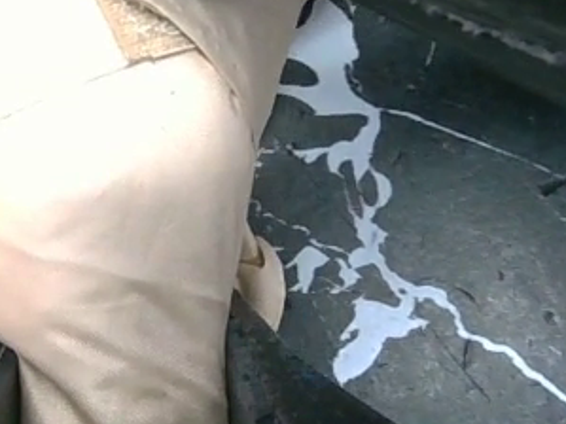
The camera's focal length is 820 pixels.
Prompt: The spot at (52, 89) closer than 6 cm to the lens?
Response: nope

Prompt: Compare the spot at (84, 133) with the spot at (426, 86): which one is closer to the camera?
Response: spot at (84, 133)

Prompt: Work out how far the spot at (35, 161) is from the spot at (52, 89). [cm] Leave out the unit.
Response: 0.9

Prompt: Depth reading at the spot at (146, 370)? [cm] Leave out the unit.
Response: 10.2

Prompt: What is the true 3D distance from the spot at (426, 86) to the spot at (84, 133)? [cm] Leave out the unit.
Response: 7.9

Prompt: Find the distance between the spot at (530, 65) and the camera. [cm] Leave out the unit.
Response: 8.2

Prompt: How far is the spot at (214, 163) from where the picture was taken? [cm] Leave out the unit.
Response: 9.7

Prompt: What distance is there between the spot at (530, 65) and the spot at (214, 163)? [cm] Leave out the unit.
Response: 3.6

